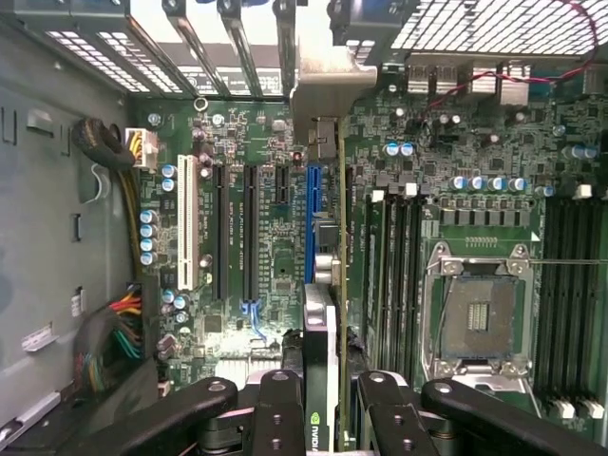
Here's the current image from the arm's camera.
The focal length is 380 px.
est. distance the gpu at x=322, y=347 to the motherboard at x=228, y=118: 6.8 inches
the point at x=404, y=411 z-depth: 3.4 inches
point-to-point distance the point at x=286, y=282–the point at x=532, y=82: 7.9 inches
d(the point at x=93, y=361, the point at x=404, y=411): 6.4 inches
camera depth of the gpu at x=322, y=347: 5.2 inches
3D dist the point at x=561, y=173 to the point at x=375, y=150: 5.1 inches
distance camera to the motherboard at x=228, y=118: 9.7 inches
